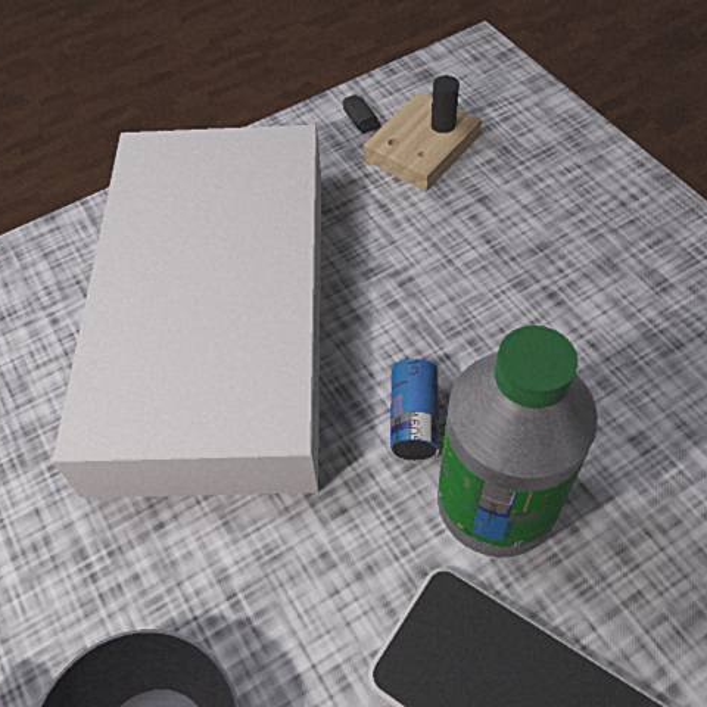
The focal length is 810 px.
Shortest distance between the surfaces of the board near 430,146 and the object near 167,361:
1.3 inches
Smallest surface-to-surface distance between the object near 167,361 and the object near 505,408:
2.5 inches
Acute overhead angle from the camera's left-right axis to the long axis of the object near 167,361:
89°
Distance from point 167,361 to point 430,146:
9.6 inches
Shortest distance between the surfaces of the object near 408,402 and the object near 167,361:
1.5 inches
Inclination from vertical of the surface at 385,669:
90°
